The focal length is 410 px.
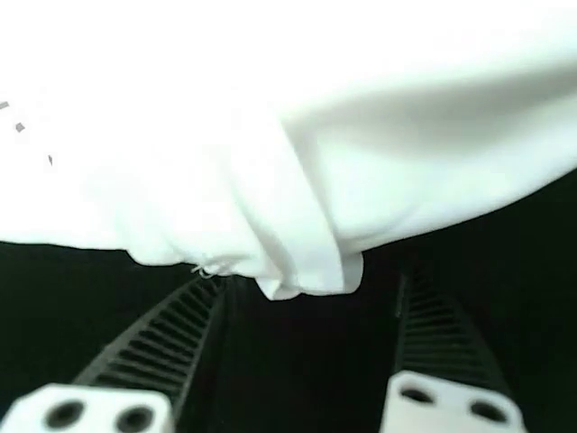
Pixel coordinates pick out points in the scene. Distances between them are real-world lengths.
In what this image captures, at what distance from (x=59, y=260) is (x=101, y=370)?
0.253 feet

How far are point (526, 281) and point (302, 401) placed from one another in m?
0.097

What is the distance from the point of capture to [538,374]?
0.171 meters

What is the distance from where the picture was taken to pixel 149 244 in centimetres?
13.2

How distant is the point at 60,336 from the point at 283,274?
0.319 feet

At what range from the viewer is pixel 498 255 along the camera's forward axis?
148 millimetres

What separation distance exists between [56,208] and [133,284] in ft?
0.118

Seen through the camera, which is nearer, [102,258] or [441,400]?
[441,400]

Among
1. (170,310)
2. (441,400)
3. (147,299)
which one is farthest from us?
(147,299)

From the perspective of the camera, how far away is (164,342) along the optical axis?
0.314 feet

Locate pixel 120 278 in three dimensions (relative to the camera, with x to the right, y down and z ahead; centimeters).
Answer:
(-5.6, 2.4, 14.6)

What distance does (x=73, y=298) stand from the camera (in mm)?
154

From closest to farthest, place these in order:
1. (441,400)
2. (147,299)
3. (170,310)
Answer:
(441,400) < (170,310) < (147,299)

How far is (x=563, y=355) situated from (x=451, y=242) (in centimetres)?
7.8

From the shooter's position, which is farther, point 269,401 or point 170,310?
point 269,401

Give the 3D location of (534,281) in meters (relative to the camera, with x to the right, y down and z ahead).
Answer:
(0.095, 0.026, 0.152)

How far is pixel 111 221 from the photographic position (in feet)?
0.428

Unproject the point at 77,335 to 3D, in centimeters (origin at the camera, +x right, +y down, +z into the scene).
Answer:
(-7.9, 4.9, 16.1)

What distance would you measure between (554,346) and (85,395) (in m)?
0.173

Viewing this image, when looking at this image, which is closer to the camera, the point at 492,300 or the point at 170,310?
the point at 170,310

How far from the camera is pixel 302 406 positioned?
0.166 m

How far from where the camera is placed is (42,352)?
16.4 cm

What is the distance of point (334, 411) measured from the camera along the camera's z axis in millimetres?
168
